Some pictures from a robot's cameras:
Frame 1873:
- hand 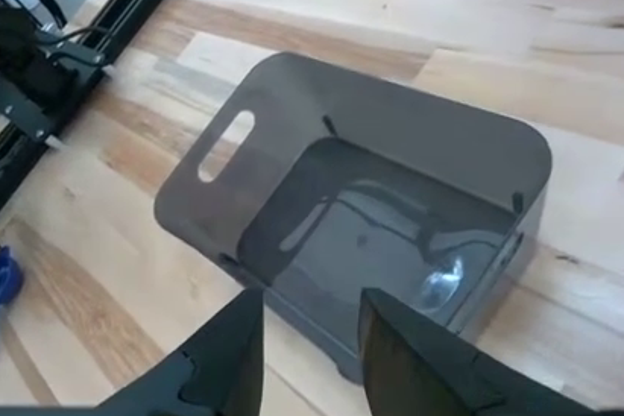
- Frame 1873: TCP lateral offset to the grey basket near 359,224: 5.2 cm right
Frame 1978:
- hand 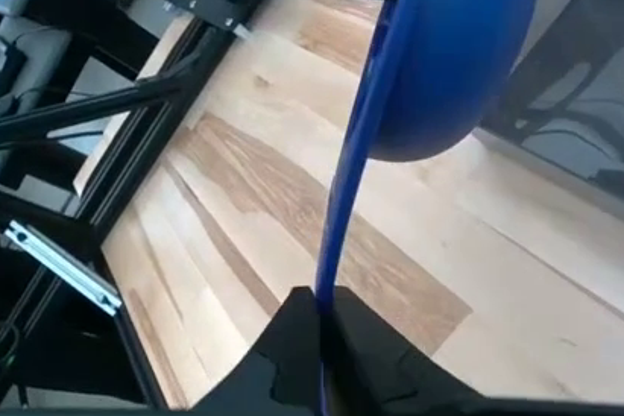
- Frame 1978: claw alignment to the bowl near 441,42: 1.9 cm right / 5.6 cm up
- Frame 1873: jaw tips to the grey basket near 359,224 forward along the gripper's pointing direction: 21.7 cm
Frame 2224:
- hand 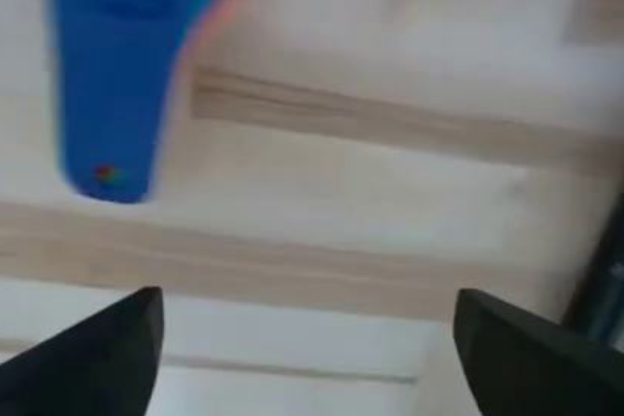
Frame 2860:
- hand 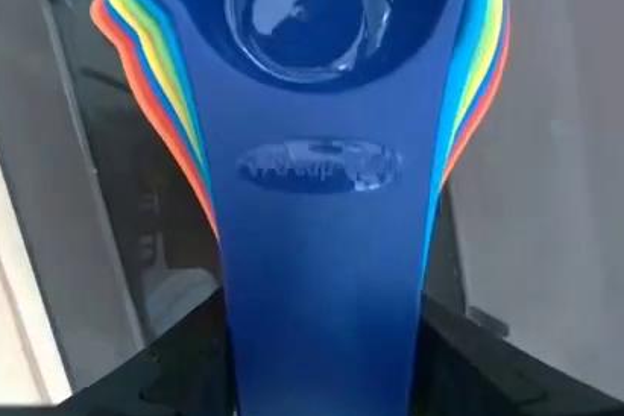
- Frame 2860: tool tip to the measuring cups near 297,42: 6.0 cm
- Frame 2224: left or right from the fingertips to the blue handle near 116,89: Left
